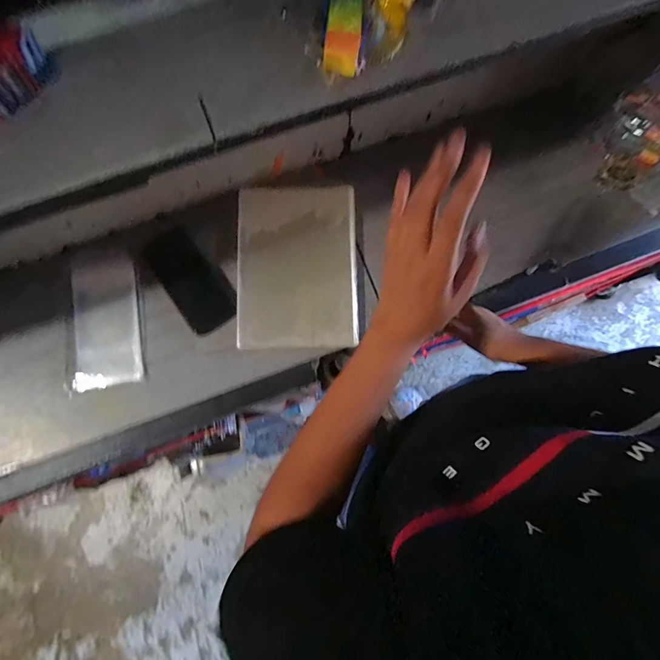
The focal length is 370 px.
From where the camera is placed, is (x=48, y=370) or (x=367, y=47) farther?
(x=48, y=370)

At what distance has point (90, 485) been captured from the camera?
1182 millimetres

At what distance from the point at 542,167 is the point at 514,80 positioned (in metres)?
0.163

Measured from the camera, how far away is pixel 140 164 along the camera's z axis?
319 mm

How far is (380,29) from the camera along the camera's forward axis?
0.335 metres

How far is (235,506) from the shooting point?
4.226 ft

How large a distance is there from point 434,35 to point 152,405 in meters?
0.580

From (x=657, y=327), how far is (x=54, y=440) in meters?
1.839

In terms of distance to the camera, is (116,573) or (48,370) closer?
(48,370)

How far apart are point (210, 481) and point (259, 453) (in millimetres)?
193

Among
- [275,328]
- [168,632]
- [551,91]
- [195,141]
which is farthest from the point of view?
[168,632]

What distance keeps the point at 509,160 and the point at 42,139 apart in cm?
66.9

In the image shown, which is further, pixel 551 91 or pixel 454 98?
pixel 551 91

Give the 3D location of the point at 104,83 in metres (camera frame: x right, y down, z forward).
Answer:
(-0.203, -0.222, 0.331)

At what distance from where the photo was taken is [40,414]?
54.9cm

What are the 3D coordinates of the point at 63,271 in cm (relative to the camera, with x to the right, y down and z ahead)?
(-43.1, -9.5, 59.6)

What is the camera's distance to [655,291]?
140.7cm

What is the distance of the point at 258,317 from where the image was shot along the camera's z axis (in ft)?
1.884

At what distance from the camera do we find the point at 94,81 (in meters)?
0.332

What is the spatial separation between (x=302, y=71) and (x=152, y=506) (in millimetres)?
1410

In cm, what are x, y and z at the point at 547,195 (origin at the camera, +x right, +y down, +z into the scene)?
(38.9, -24.0, 65.8)

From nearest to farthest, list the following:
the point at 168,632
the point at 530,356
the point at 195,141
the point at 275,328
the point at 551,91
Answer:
1. the point at 195,141
2. the point at 530,356
3. the point at 275,328
4. the point at 551,91
5. the point at 168,632

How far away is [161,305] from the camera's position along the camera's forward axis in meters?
0.583
